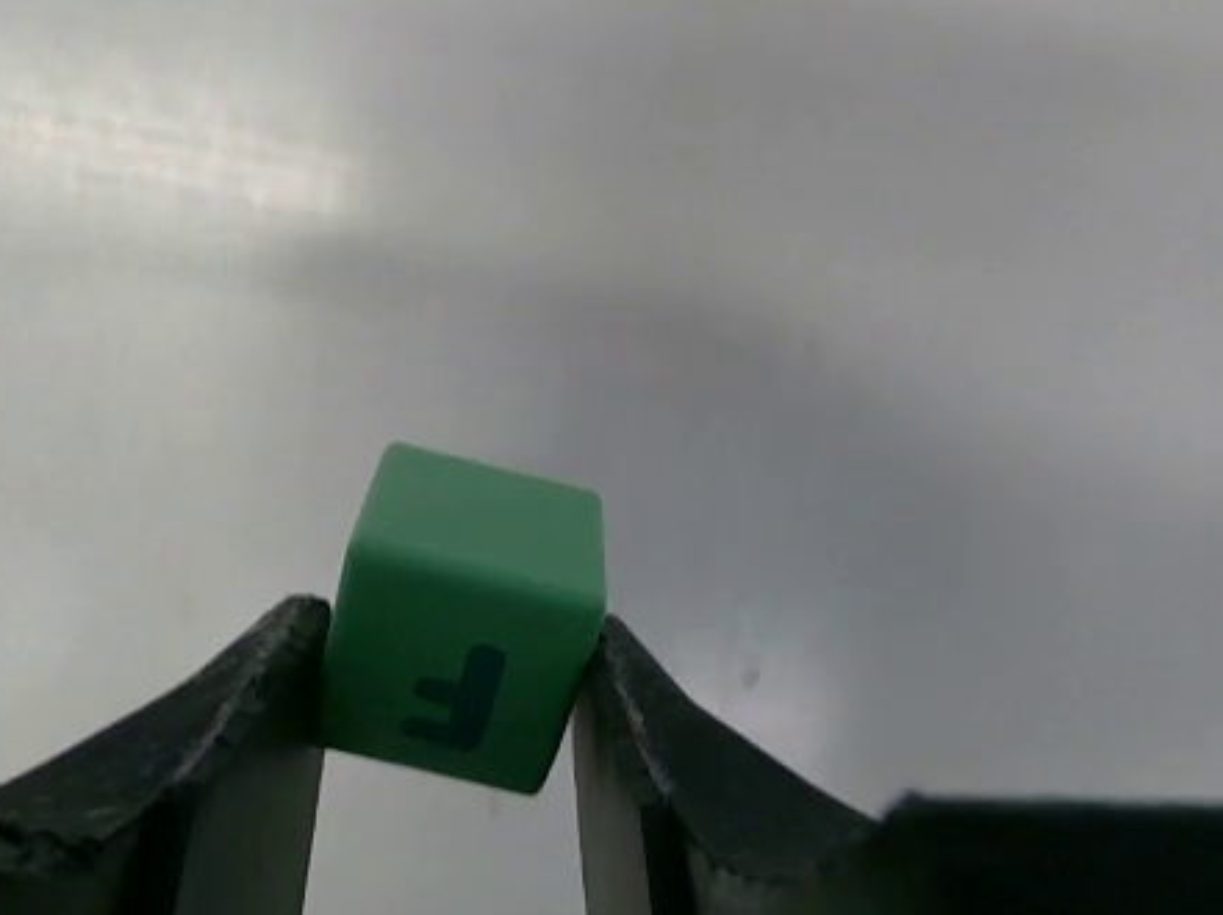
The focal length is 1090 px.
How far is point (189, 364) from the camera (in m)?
0.209
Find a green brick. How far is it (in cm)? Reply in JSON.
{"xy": [472, 580], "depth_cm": 12.1}
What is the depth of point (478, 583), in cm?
12.1
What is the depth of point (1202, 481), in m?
0.232
